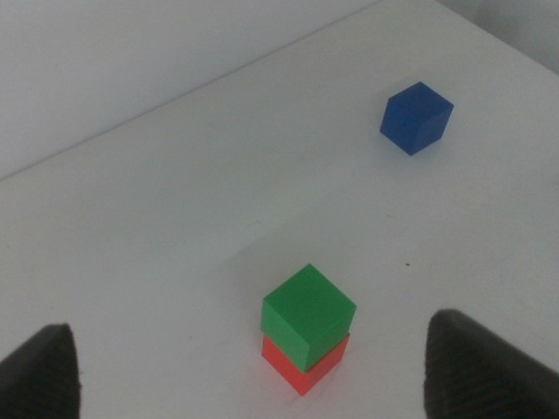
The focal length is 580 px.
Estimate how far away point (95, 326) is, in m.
0.54
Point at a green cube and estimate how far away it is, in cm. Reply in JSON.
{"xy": [308, 310], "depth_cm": 40.5}
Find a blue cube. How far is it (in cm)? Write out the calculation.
Position in the image: (419, 110)
Endpoints: (389, 98), (440, 137)
Size in pixels = √((440 - 389)² + (137 - 98)²) = 64 px
Physical size ≈ 7.6 cm
Distance from the camera = focal length × physical size / size in pixels = 580 × 7.6 / 64 = 68.9 cm
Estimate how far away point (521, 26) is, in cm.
90.5
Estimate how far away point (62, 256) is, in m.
0.59
